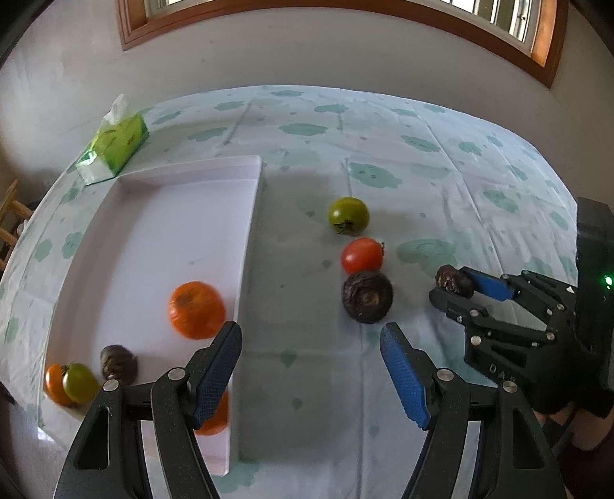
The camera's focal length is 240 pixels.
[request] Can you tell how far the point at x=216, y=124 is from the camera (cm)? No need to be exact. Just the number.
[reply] 36
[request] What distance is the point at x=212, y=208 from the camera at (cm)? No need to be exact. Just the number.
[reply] 24
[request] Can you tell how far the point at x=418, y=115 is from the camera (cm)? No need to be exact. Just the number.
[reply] 41
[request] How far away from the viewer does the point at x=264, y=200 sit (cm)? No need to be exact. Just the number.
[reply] 25
